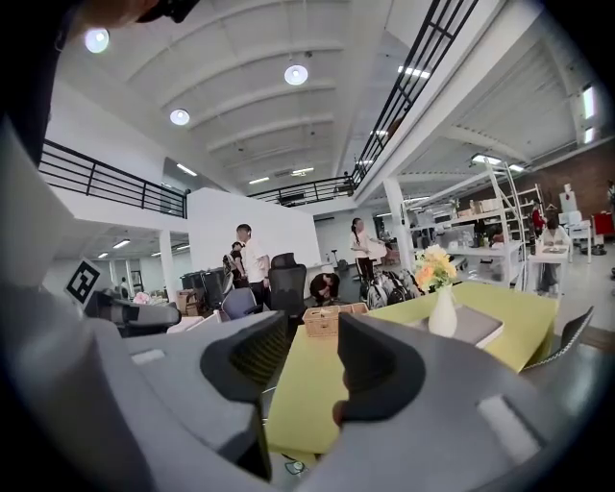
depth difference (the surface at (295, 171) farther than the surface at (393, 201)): 4.8m
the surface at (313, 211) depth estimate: 5.4m
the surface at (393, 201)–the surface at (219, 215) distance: 4.6m
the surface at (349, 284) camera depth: 4.1m
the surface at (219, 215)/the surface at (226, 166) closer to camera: the surface at (219, 215)
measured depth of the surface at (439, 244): 2.0m
